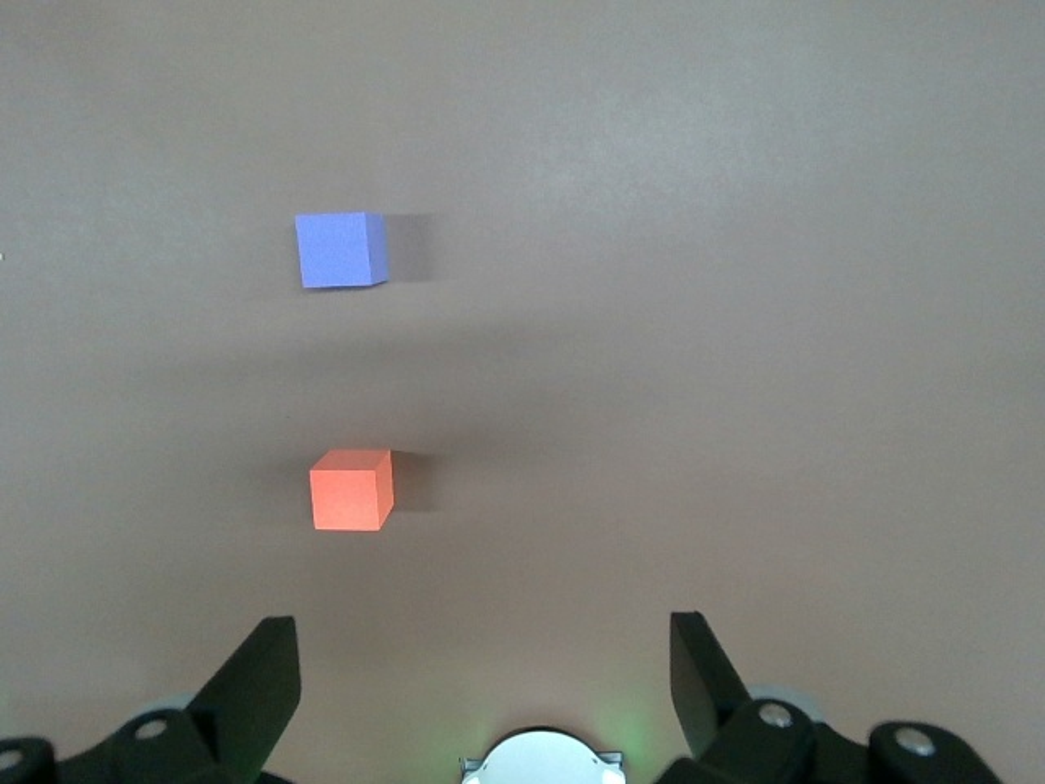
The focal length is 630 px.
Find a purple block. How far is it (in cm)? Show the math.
Pixel: (340, 249)
Endpoints: (339, 212), (343, 287)
Size in pixels = sqrt((343 - 339)^2 + (287 - 212)^2) = 75 px
Physical size ≈ 6.1 cm
Depth = focal length * physical size / size in pixels = 630 * 6.1 / 75 = 51.2 cm
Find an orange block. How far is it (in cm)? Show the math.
Pixel: (351, 492)
Endpoints: (311, 490), (394, 490)
Size in pixels = 394 - 311 = 83 px
Physical size ≈ 7.8 cm
Depth = focal length * physical size / size in pixels = 630 * 7.8 / 83 = 59.2 cm
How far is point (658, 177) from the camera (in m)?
0.561
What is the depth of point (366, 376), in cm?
61.9
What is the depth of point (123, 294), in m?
0.607
